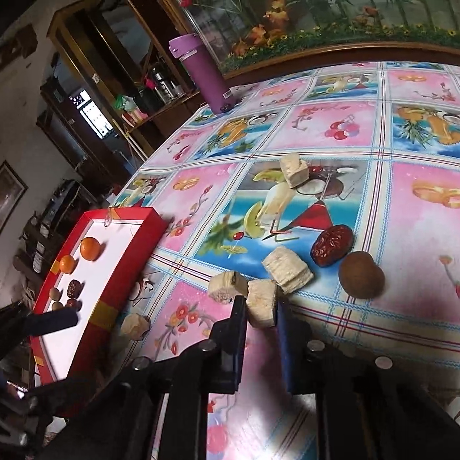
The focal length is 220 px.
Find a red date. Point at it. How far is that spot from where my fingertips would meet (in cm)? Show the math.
Where the fingertips would meet: pixel (263, 306), depth ≈ 12.9 cm
Red date: pixel (330, 245), depth ≈ 12.6 cm
Forward = object depth - fingertip depth = 12.6 - 12.9 = -0.3 cm
Right of the fingertips ≈ 3.9 cm
Down from the fingertips ≈ -3.6 cm
Straight-line distance = √(forward² + right² + down²) = √((-0.3)² + 3.9² + (-3.6)²) = 5.3 cm
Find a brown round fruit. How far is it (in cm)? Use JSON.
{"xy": [361, 280], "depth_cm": 10.1}
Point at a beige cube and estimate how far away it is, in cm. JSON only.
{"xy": [261, 302], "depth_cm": 11.3}
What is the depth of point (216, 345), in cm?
7.7
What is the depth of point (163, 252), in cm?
21.0
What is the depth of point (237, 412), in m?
0.10
